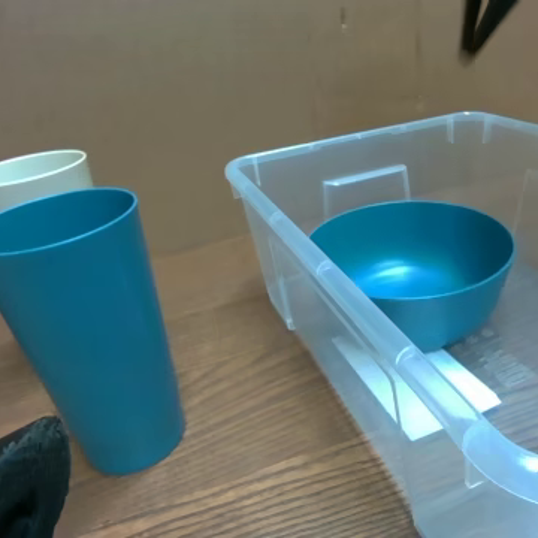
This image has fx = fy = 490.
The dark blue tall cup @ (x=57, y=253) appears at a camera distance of 22.9 cm.
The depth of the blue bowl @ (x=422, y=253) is 46.6 cm.
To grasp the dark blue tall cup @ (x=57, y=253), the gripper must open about 7.6 cm.
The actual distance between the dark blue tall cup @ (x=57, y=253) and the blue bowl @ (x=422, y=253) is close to 32.9 cm.
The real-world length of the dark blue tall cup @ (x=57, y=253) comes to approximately 17.8 cm.
